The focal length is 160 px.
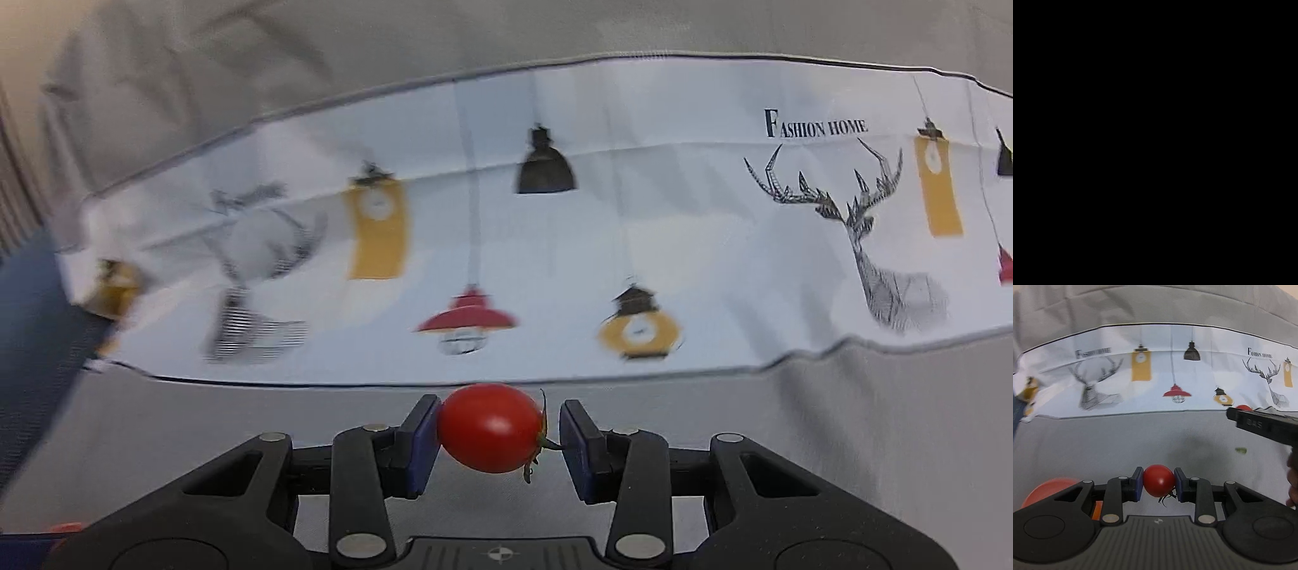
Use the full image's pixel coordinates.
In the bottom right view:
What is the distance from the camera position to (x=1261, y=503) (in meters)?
0.062

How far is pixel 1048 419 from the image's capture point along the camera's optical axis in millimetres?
379

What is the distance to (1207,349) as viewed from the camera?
1.582 feet

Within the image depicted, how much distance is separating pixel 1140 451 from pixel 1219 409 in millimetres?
245

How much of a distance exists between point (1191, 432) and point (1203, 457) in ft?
0.225

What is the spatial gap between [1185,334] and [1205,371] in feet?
0.456

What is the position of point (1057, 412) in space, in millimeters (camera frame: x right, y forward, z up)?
(-277, 398, 43)

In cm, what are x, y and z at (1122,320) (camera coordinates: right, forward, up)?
(-9.6, 39.2, 31.0)

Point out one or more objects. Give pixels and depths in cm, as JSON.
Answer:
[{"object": "little red tomato", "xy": [1158, 480], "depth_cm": 12.6}, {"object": "grey cloth", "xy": [1111, 442], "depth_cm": 35.1}, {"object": "orange plate", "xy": [1048, 489], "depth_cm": 24.9}]

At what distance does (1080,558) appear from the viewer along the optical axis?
0.035 meters

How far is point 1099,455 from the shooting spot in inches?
13.00

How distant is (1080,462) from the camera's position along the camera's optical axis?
0.316 metres

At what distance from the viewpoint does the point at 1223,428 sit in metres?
0.383

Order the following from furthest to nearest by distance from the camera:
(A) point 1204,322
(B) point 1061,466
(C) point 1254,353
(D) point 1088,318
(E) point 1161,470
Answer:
(C) point 1254,353, (A) point 1204,322, (D) point 1088,318, (B) point 1061,466, (E) point 1161,470

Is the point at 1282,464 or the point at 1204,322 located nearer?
the point at 1282,464

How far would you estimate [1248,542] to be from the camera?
40mm

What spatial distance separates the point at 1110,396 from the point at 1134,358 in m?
0.141

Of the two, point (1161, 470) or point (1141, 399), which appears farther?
point (1141, 399)
